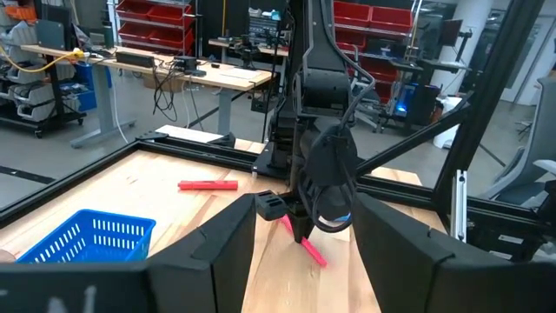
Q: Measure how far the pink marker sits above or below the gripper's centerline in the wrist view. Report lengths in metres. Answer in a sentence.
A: To bring the jaws onto the pink marker vertically in the wrist view, the gripper should travel 0.239 m down.
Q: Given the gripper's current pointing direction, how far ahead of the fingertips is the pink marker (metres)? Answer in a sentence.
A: The pink marker lies ahead of the gripper tips, along the gripper axis, by 0.286 m.
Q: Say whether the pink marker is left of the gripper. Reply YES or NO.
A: NO
